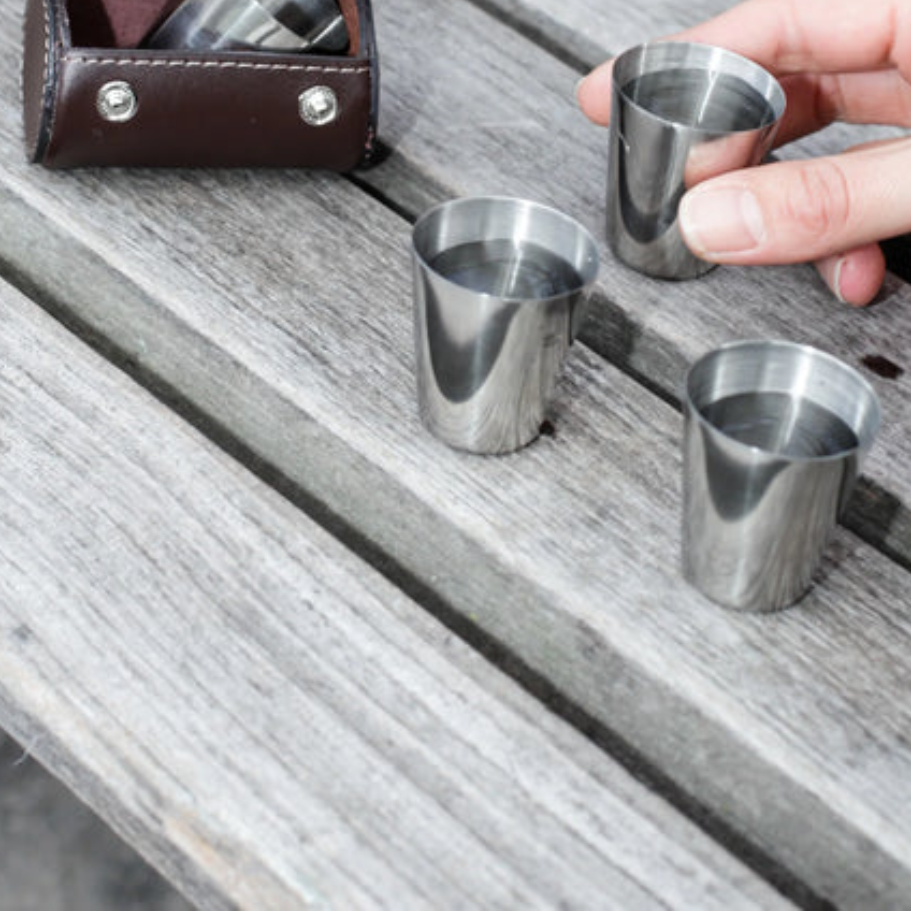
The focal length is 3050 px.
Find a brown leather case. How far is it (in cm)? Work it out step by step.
Position in the image: (181, 84)
Endpoints: (26, 46), (370, 46)
Apparent span = 370 - 26 = 344 px
Actual span ≈ 7.5 cm
Depth = focal length · actual span / apparent span = 3050 · 7.5 / 344 = 66.5 cm
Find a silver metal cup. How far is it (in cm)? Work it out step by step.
Position in the image: (768, 467)
Endpoints: (738, 606), (796, 342)
Apparent span = √((796 - 738)² + (606 - 342)²) = 270 px
Actual span ≈ 5.2 cm
Depth = focal length · actual span / apparent span = 3050 · 5.2 / 270 = 58.7 cm
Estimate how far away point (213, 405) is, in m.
0.639
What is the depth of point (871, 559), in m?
0.608
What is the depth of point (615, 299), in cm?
66.1
